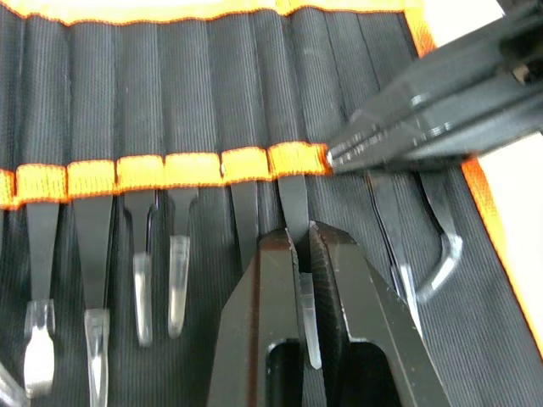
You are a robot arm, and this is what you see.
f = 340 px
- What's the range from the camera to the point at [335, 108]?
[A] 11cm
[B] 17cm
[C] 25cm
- [A]
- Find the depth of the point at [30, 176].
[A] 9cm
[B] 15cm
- [A]
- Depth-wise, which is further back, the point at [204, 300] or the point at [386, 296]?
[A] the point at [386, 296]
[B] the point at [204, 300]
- [B]
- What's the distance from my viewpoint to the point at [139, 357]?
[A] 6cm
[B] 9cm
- [B]
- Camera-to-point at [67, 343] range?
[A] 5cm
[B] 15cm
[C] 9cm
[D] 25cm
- [C]
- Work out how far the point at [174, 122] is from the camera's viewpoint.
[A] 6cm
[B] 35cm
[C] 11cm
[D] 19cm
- [C]
